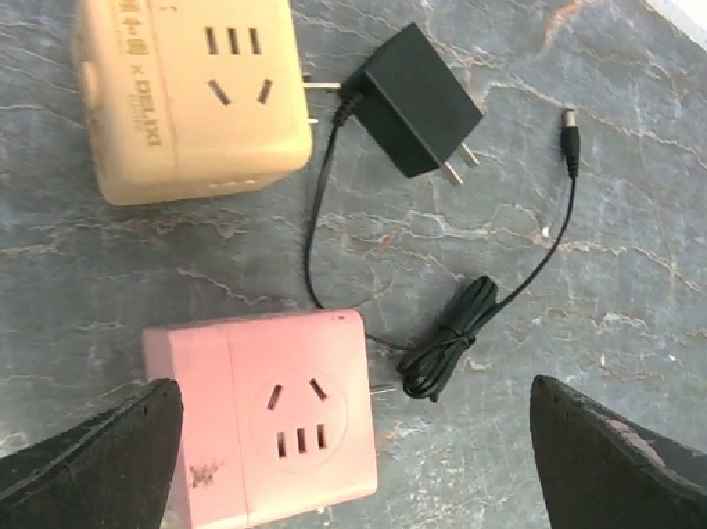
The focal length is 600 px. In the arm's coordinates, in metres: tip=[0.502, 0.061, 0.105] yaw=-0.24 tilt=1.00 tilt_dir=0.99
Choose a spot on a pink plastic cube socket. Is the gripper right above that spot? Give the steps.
Pink plastic cube socket: at (276, 460)
Spot straight below the gripper: (304, 383)
Offset right in the picture ~ -0.008 m
Offset up in the picture ~ -0.022 m
Picture right, in the arm's axes = (cos(yaw), sin(yaw)) = (cos(-0.24), sin(-0.24)) = (0.971, -0.238)
Picture up, in the arm's axes = (-sin(yaw), cos(yaw)) = (0.238, 0.971)
Move = offset right * picture right + offset up * picture up = -0.008 * (0.971, -0.238) + (-0.022) * (0.238, 0.971) = (-0.013, -0.019) m
New position = tip + move = (0.502, 0.061) + (-0.013, -0.019) = (0.489, 0.042) m
Length of the move = sqrt((-0.013)**2 + (-0.019)**2) = 0.023 m
Lined up (within 0.02 m)? 0.023 >= 0.02, so no
